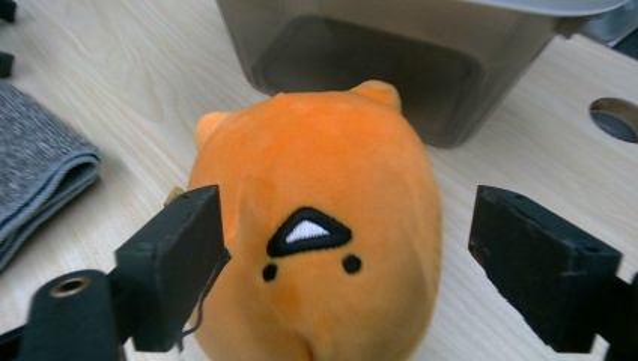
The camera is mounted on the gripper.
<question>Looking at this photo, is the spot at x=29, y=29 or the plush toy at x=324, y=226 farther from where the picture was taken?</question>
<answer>In this photo, of the spot at x=29, y=29 and the plush toy at x=324, y=226, the more distant one is the spot at x=29, y=29.</answer>
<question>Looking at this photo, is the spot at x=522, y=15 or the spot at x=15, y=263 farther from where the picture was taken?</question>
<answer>In this photo, of the spot at x=522, y=15 and the spot at x=15, y=263, the more distant one is the spot at x=15, y=263.</answer>
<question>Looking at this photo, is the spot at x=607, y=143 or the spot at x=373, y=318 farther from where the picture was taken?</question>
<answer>In this photo, of the spot at x=607, y=143 and the spot at x=373, y=318, the more distant one is the spot at x=607, y=143.</answer>
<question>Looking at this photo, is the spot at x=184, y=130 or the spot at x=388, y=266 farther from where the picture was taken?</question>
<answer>In this photo, of the spot at x=184, y=130 and the spot at x=388, y=266, the more distant one is the spot at x=184, y=130.</answer>
